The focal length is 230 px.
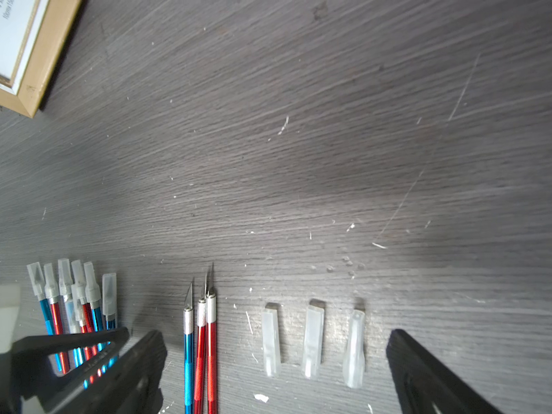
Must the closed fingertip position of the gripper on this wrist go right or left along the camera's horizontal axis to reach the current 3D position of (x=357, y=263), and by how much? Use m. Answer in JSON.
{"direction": "right", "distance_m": 0.046}

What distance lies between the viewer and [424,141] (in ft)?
0.382

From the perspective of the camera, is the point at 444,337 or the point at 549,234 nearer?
the point at 549,234

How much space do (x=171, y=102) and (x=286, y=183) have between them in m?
0.117

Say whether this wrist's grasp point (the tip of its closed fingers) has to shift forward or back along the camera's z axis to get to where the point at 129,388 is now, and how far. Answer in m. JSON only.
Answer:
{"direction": "back", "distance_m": 0.029}

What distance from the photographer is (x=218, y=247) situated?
187mm

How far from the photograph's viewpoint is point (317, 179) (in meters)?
0.144

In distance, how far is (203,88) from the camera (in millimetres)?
174

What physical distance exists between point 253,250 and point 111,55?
0.213 m

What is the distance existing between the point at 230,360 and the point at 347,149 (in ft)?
0.598

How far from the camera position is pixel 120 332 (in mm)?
232

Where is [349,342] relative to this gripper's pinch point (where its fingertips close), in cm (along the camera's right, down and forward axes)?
(4.3, 2.7, 4.7)

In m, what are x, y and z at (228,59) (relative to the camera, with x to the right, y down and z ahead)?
(-0.033, -0.095, 0.162)

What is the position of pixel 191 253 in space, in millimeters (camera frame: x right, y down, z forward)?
(-73, 38, 202)

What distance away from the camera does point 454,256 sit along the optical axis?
11.6 cm

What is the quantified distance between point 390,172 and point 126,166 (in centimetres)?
23.0

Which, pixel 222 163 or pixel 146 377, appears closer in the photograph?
pixel 146 377

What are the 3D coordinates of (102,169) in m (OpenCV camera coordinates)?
(-0.180, -0.036, 0.245)

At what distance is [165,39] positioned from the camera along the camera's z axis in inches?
7.30

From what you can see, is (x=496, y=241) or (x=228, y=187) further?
(x=228, y=187)

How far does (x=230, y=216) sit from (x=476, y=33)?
167 millimetres

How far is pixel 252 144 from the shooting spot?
0.530 ft

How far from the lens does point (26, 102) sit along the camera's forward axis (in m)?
0.251

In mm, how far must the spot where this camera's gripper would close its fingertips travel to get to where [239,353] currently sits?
118

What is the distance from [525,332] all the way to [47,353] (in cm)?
32.7

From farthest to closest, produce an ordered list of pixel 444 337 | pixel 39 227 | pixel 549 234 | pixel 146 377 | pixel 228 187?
pixel 39 227 → pixel 228 187 → pixel 444 337 → pixel 549 234 → pixel 146 377

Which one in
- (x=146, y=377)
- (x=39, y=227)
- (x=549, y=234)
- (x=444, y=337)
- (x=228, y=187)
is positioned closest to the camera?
(x=146, y=377)
